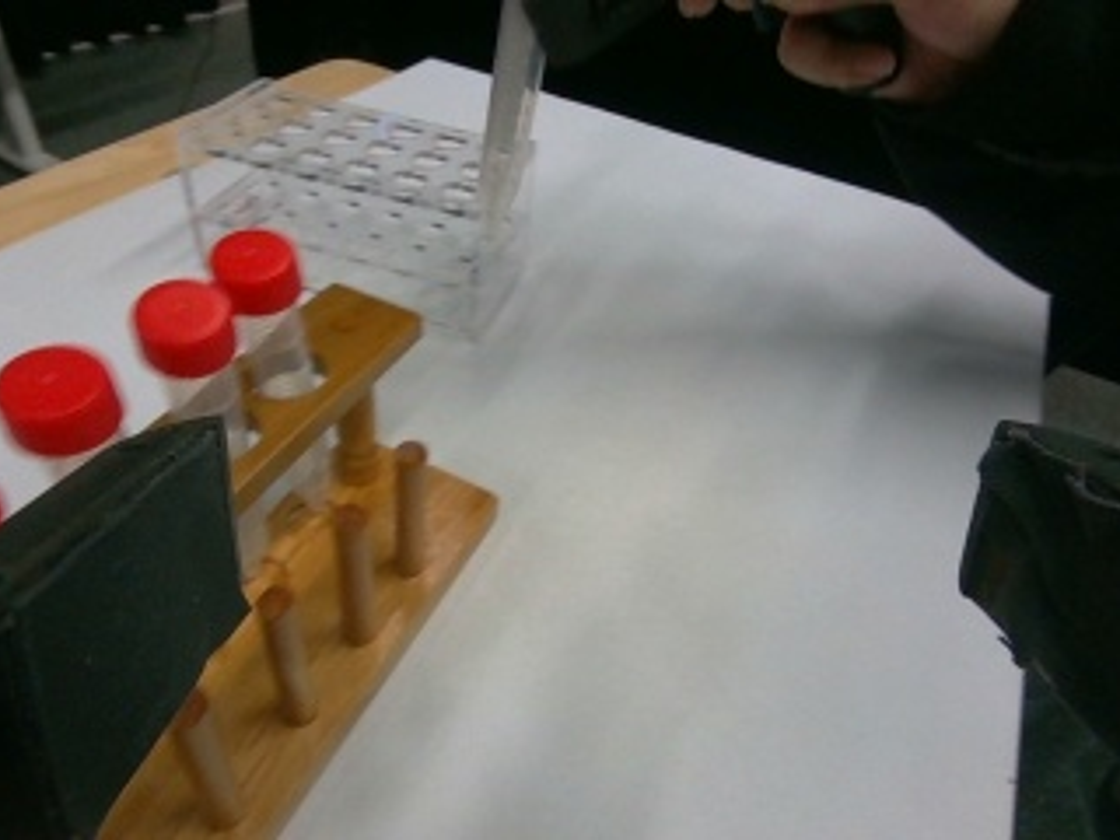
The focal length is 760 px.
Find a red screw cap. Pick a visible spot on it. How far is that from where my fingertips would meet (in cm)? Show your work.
Where the fingertips would meet: at (598, 464), depth ≈ 11.2 cm
Red screw cap: at (180, 313), depth ≈ 16.0 cm
Forward = object depth - fingertip depth = 16.0 - 11.2 = 4.8 cm
Right of the fingertips ≈ -8.4 cm
Down from the fingertips ≈ -2.9 cm
Total distance = sqrt(forward^2 + right^2 + down^2) = sqrt(4.8^2 + (-8.4)^2 + (-2.9)^2) = 10.1 cm
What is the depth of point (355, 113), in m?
0.390
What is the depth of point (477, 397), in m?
0.349
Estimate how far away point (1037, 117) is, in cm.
27.6
